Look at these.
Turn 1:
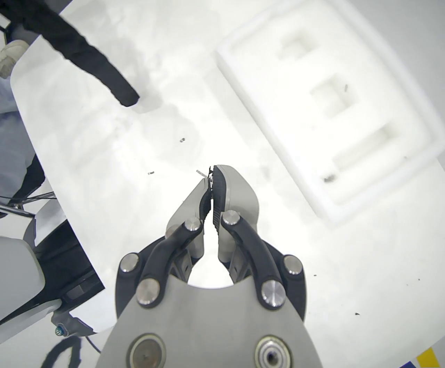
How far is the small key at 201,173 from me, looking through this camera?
around 27.4 centimeters
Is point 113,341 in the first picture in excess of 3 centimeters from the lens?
yep
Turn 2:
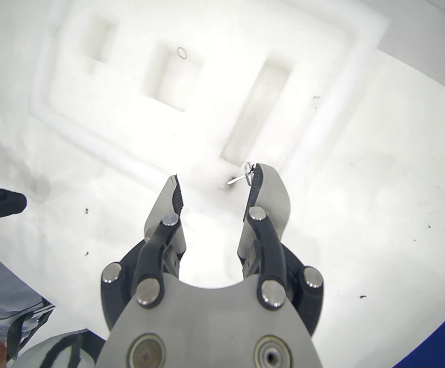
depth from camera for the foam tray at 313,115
around 13.1 centimeters
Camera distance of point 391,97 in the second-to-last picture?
around 20.4 centimeters
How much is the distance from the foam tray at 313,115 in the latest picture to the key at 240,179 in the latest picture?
around 8.2 centimeters
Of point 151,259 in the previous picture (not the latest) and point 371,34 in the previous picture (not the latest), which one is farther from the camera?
point 371,34 in the previous picture (not the latest)
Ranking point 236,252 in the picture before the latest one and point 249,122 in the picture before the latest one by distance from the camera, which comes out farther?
point 249,122 in the picture before the latest one
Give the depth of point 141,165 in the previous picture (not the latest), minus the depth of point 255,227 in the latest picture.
22.3 centimeters
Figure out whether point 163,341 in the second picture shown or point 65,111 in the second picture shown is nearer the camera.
point 163,341 in the second picture shown
